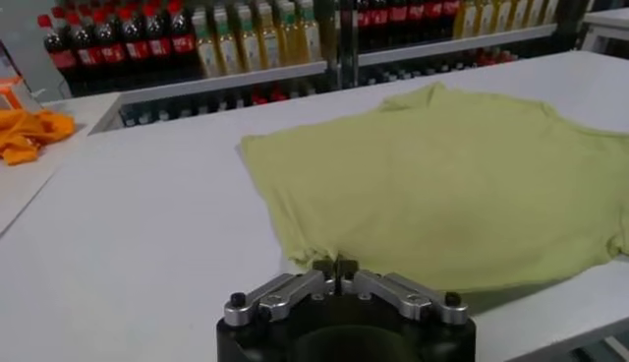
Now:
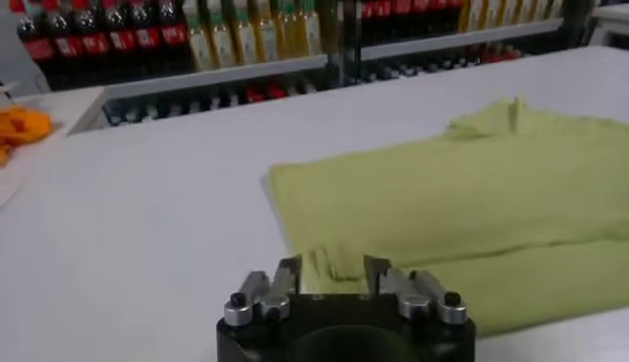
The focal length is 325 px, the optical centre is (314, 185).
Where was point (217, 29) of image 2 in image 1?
[224, 38]
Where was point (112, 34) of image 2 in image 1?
[128, 45]
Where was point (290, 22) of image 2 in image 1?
[291, 31]
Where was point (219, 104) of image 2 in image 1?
[226, 107]
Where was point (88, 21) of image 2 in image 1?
[107, 33]
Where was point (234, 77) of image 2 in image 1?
[239, 83]
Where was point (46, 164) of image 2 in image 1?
[71, 159]
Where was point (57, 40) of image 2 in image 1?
[79, 51]
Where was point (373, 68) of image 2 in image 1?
[373, 73]
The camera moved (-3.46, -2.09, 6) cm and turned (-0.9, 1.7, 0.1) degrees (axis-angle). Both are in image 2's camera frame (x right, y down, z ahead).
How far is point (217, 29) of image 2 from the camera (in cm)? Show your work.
In image 1: (224, 38)
Lens distortion: small
Without the rotation = (224, 38) rotated by (0.9, -1.7, -0.1) degrees = (213, 31)
Parallax in x = 213 − 217 = -4 px, too small to triangulate
Depth by eye ≈ 98.2 cm
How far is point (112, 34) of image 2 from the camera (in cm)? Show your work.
In image 1: (128, 45)
Lens distortion: small
Without the rotation = (128, 45) rotated by (0.9, -1.7, -0.1) degrees = (113, 37)
Parallax in y = 37 − 34 = 3 px, too small to triangulate
Depth by eye ≈ 91.1 cm
